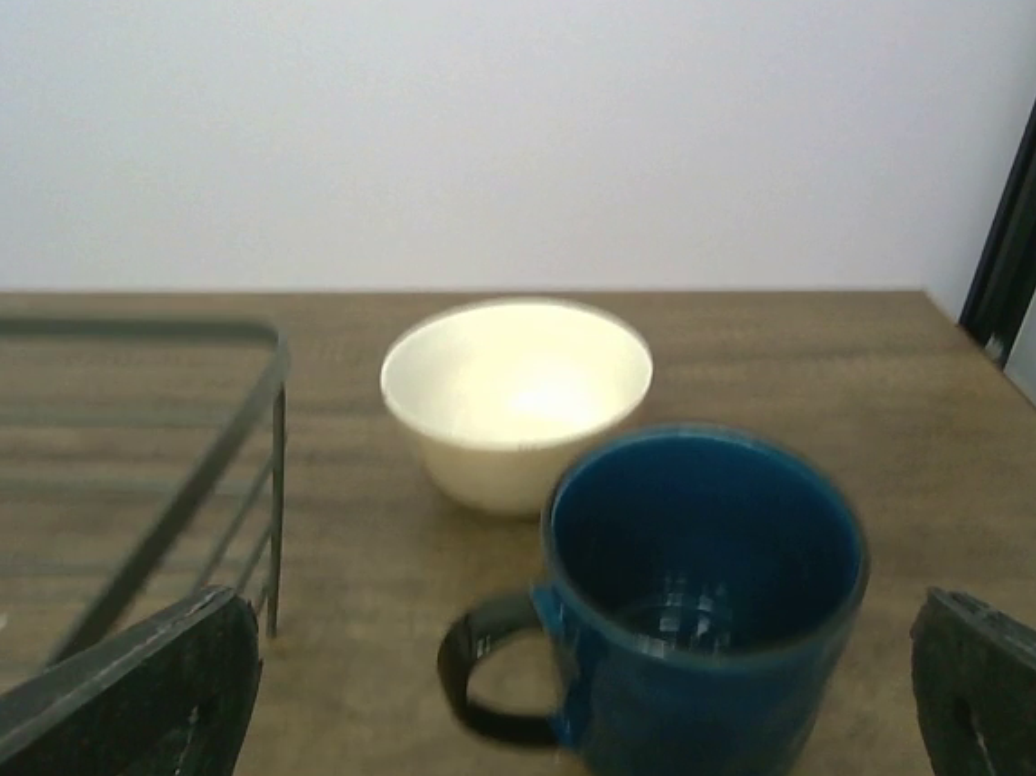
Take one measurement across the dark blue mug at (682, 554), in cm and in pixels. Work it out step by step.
Actual size ≈ 11.1 cm
Opposite edges: (591, 769), (735, 432)
Size in pixels = √((735 - 591)² + (769 - 432)²) = 366 px
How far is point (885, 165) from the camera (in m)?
0.47
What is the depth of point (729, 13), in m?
0.42
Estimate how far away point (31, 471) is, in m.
0.34
